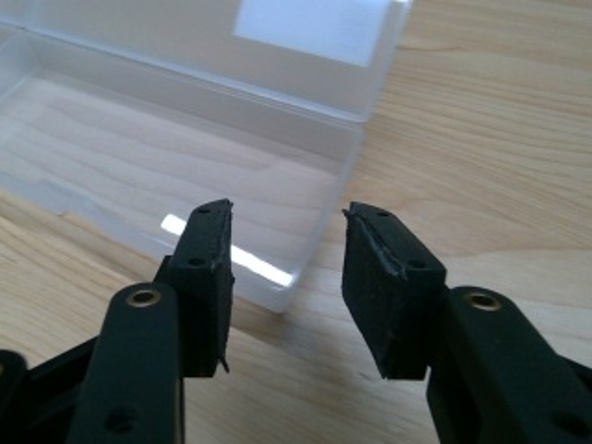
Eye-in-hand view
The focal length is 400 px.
Question: what depth is the surface at (x=73, y=328) at
Answer: 12 centimetres.

Question: How far is the surface at (x=134, y=217) from me, looking through this camera?
Answer: 15 centimetres.

Question: ok so the surface at (x=102, y=254) and the surface at (x=13, y=34), which one is further away from the camera in this shot
Answer: The surface at (x=13, y=34).

Question: Which is at less depth: the surface at (x=456, y=36) or the surface at (x=63, y=309)?
Answer: The surface at (x=63, y=309).

